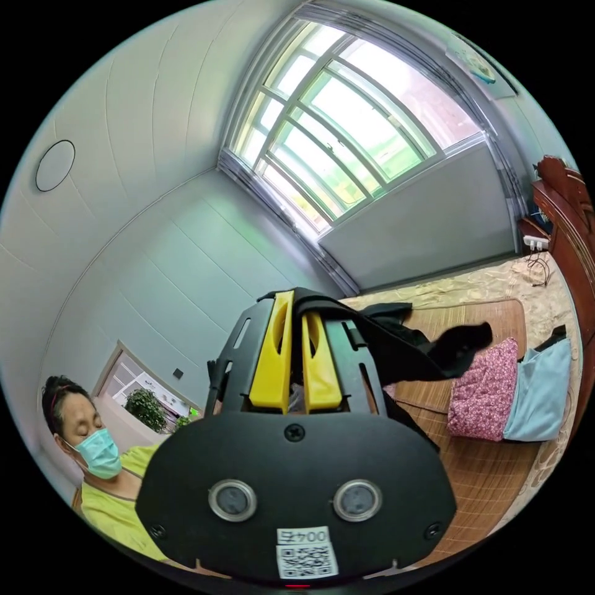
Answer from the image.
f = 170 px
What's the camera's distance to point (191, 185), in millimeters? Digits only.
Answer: 2602
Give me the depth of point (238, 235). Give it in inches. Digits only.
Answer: 120.7
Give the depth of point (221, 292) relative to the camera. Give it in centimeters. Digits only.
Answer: 286.7
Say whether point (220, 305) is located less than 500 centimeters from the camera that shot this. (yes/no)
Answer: Yes
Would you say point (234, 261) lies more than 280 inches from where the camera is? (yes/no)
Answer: No
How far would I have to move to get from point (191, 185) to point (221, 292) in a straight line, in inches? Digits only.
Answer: 92.2
